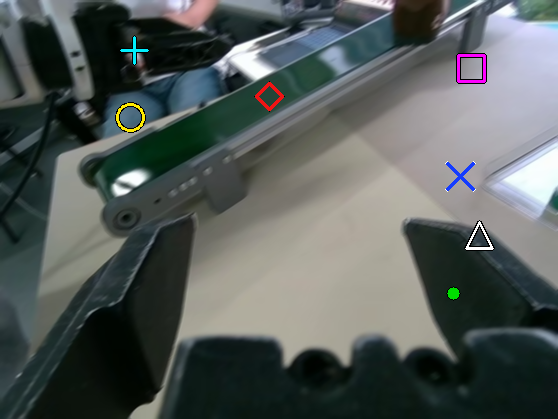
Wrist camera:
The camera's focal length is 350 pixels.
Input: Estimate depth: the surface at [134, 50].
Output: Around 28.2 centimeters.
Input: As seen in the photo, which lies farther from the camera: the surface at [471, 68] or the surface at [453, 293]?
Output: The surface at [471, 68].
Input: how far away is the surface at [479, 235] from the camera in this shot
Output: Around 7.5 centimeters.
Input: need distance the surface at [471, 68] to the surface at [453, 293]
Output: Around 55.1 centimeters.
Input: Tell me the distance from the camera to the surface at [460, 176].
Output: Around 35.3 centimeters.
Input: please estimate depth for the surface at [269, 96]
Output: Around 38.3 centimeters.
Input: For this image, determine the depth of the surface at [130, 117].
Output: Around 85.8 centimeters.
